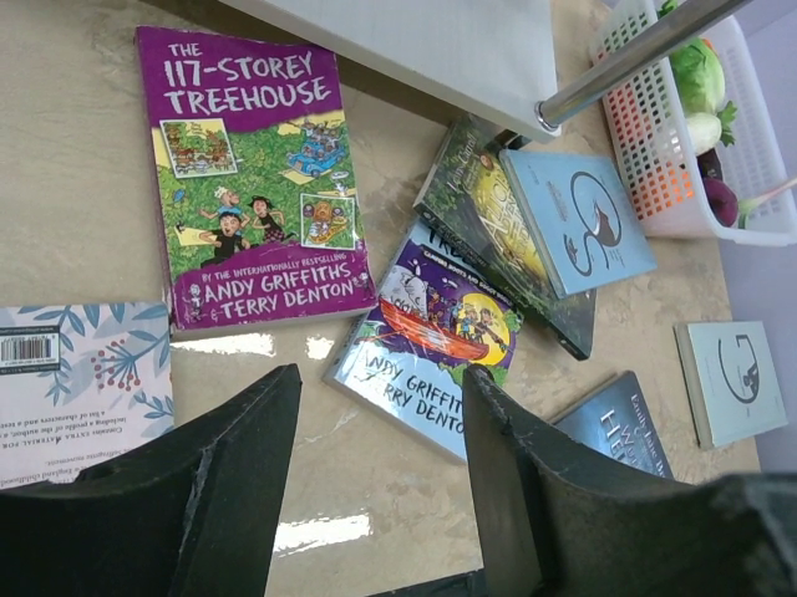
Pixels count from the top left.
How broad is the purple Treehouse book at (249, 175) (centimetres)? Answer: Approximately 12.7 cm.
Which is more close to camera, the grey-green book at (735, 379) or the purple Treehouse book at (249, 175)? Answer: Looks like the purple Treehouse book.
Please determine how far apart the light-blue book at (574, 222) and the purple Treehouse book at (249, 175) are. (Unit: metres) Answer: That's roughly 0.317 m.
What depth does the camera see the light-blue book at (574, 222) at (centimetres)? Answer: It's 48.1 cm away.
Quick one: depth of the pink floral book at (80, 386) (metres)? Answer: Depth: 0.239 m.
